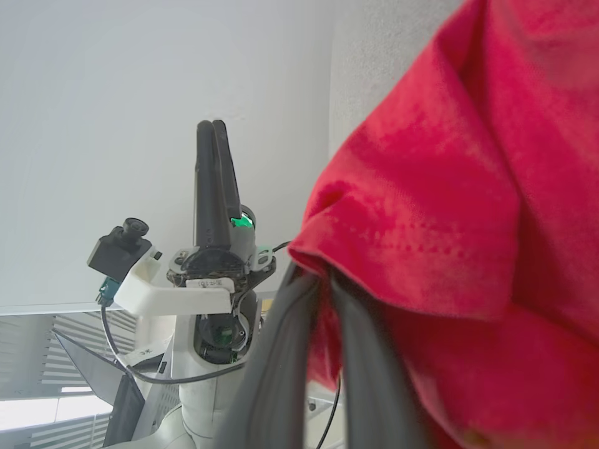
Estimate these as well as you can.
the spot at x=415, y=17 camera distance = 0.207m
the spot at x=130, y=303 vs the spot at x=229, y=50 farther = the spot at x=229, y=50
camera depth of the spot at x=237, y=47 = 0.573m
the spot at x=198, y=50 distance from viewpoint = 0.565m
